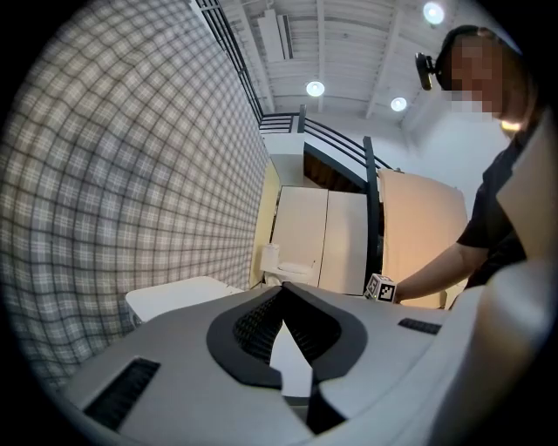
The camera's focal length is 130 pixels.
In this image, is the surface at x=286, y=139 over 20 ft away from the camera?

no

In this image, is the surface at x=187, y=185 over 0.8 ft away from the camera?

yes

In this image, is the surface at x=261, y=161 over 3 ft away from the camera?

yes

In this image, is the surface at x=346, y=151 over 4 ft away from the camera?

yes

